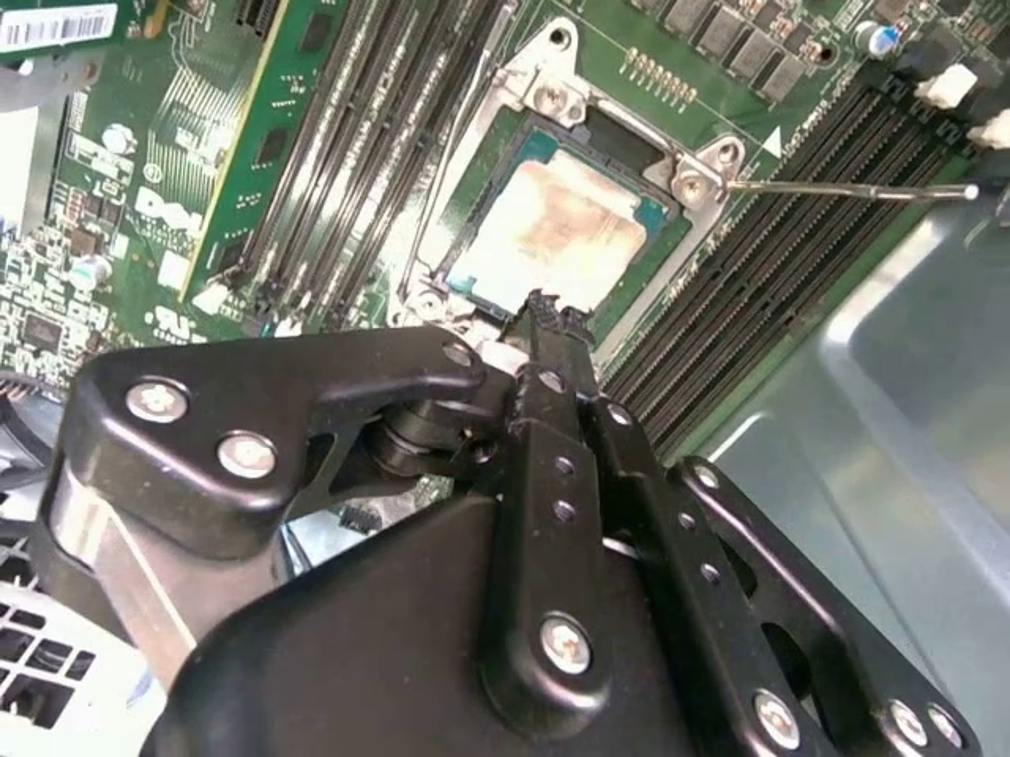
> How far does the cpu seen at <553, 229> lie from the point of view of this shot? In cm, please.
17.8
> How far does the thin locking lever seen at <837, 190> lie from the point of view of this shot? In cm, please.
16.9
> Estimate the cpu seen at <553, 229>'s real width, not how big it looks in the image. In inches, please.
1.7
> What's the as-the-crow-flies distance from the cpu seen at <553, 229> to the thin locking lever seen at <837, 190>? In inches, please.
3.1
